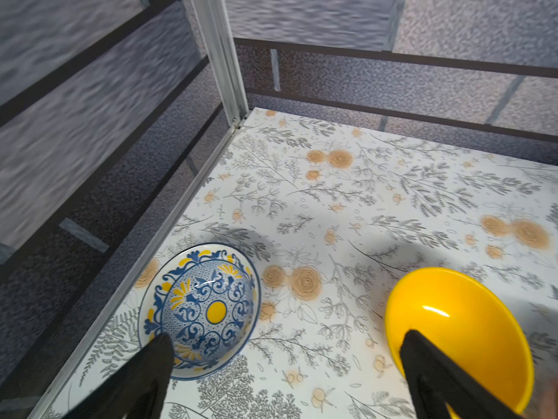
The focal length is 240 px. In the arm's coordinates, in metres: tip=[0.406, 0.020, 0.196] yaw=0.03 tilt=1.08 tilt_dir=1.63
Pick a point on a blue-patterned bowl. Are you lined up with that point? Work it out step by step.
Blue-patterned bowl: at (200, 313)
Going straight down, the gripper lands at: (295, 367)
Gap right in the picture: about -0.110 m
Gap up in the picture: about 0.051 m
Picture right, in the arm's axes = (cos(yaw), sin(yaw)) = (cos(0.03), sin(0.03)) = (1.000, 0.030)
Picture up, in the arm's axes = (-sin(yaw), cos(yaw)) = (-0.030, 1.000)
Move = gap right * picture right + gap up * picture up = -0.110 * (1.000, 0.030) + 0.051 * (-0.030, 1.000) = (-0.112, 0.048) m
Target = tip + move = (0.406, 0.020) + (-0.112, 0.048) = (0.294, 0.068) m
Length of the move = sqrt((-0.112)^2 + 0.048^2) = 0.122 m
Lined up (within 0.02 m)? 0.122 >= 0.02, so no
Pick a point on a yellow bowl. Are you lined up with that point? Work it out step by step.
Yellow bowl: at (462, 336)
Going straight down, the gripper lands at: (295, 367)
Gap right in the picture: about 0.167 m
Gap up in the picture: about 0.022 m
Picture right, in the arm's axes = (cos(yaw), sin(yaw)) = (cos(0.03), sin(0.03)) = (1.000, 0.030)
Picture up, in the arm's axes = (-sin(yaw), cos(yaw)) = (-0.030, 1.000)
Move = gap right * picture right + gap up * picture up = 0.167 * (1.000, 0.030) + 0.022 * (-0.030, 1.000) = (0.166, 0.027) m
Target = tip + move = (0.406, 0.020) + (0.166, 0.027) = (0.572, 0.047) m
Length of the move = sqrt(0.166^2 + 0.027^2) = 0.168 m
Lined up (within 0.02 m)? 0.168 >= 0.02, so no
